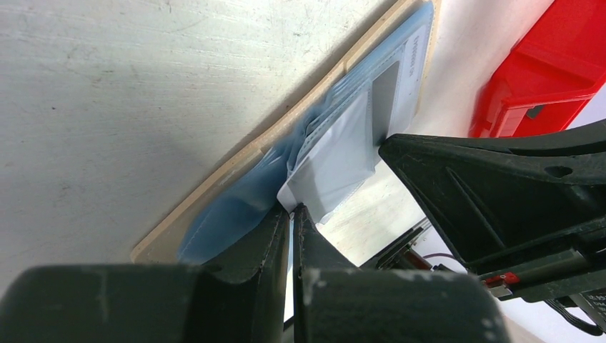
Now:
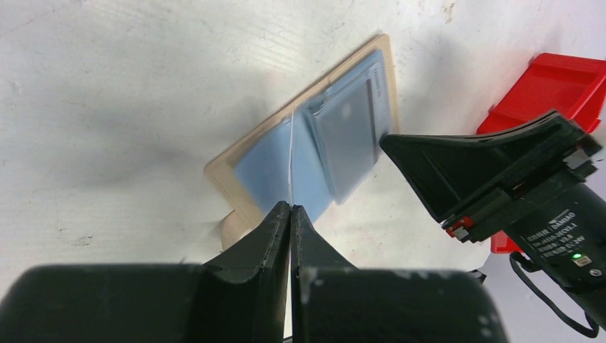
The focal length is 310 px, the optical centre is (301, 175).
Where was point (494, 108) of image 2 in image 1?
[518, 44]
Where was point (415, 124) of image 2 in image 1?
[433, 90]
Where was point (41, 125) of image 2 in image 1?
out of view
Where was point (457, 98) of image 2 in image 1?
[486, 42]
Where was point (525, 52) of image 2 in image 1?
out of view
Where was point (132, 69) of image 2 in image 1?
out of view
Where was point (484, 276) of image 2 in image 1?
hidden
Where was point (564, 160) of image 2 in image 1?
out of view
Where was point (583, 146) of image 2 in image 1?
moved
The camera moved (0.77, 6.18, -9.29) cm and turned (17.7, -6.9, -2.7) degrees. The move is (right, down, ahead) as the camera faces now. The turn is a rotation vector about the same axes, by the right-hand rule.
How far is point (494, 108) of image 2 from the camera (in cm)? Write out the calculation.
Match in image 1: (518, 44)
Lens distortion: small
Without the rotation = (518, 44) rotated by (-17.7, 6.9, 2.7) degrees = (563, 151)
Shift in x = 563 - 494 = 69 px
Pixels from centre = 563 - 301 = 262 px
Depth = (focal length * move right - pixels from centre * move ahead) / shift = (310 * 0.77 - 262 * (-9.29)) / 69 = (238.7 - (-2433.98)) / 69 = 2672.68 / 69 = 38.7 cm
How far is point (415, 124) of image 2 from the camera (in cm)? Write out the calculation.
Match in image 1: (433, 90)
Lens distortion: small
Without the rotation = (433, 90) rotated by (-17.7, 6.9, 2.7) degrees = (476, 193)
Shift in y = 193 - 124 = 69 px
Pixels from centre = 193 - 175 = 18 px
Depth = (focal length * move down - pixels from centre * move ahead) / shift = (310 * 6.18 - 18 * (-9.29)) / 69 = (1915.8 - (-167.22)) / 69 = 2083.02 / 69 = 30.2 cm
